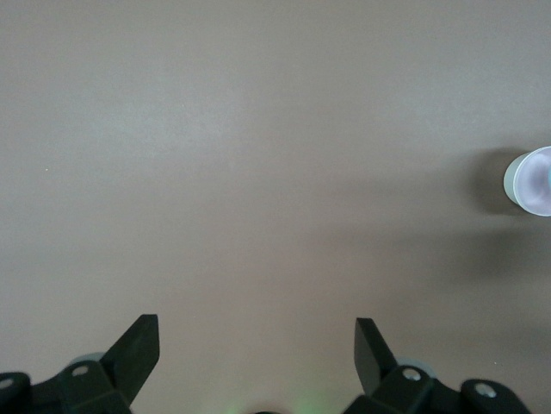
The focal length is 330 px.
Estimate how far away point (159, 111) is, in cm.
59.2
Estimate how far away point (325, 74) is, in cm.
57.8
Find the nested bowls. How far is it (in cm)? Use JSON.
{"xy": [534, 181], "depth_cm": 55.1}
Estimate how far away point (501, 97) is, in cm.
58.0
